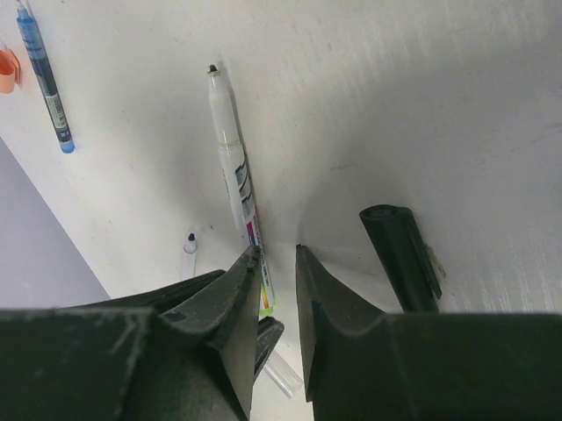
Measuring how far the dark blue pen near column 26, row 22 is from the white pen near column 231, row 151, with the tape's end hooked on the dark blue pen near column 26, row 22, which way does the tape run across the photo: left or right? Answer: right
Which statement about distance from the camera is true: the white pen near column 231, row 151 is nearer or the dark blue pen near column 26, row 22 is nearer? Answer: the white pen is nearer
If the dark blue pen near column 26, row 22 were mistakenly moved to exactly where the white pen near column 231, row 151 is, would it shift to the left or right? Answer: right
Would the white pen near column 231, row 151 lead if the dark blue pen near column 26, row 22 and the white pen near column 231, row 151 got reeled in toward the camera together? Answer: yes
